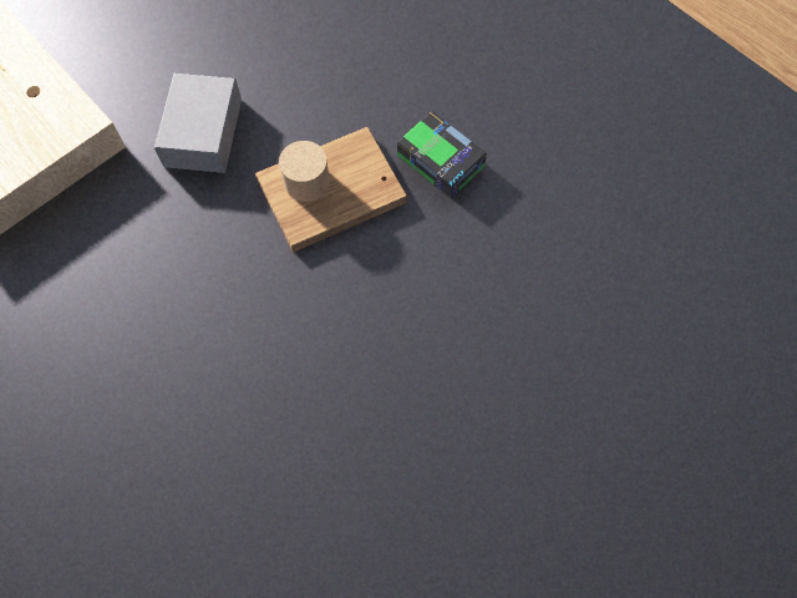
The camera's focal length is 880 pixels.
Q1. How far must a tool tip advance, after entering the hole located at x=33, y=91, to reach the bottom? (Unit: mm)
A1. roughly 11 mm

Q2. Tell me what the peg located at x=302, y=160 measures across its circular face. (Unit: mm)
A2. roughly 35 mm

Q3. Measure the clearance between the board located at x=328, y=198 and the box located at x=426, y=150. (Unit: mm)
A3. roughly 12 mm

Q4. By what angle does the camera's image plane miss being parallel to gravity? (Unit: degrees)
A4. roughly 67 degrees

